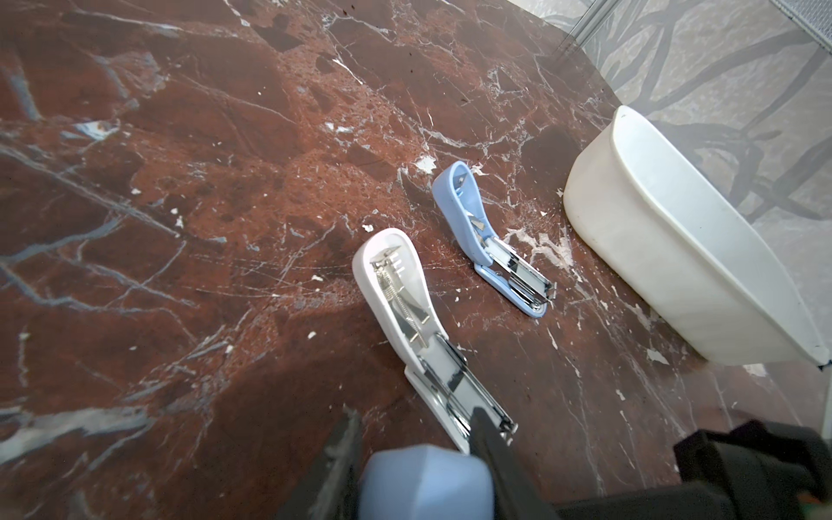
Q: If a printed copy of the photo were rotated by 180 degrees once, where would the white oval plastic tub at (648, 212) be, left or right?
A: left
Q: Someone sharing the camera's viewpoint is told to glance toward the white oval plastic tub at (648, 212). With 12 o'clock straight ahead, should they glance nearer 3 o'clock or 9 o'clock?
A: 3 o'clock
